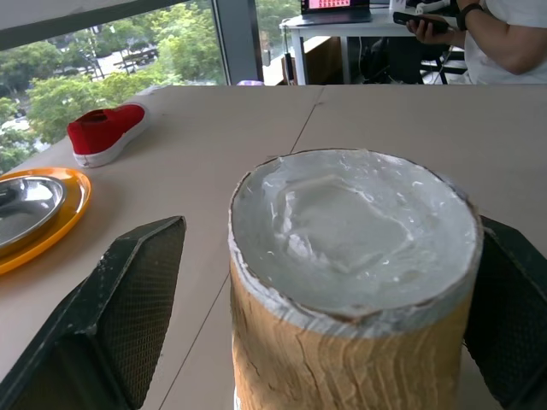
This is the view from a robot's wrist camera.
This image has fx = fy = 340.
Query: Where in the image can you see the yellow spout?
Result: I can't find the yellow spout in this picture.
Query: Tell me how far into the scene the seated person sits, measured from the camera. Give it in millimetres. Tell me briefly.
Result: About 801 mm from the camera.
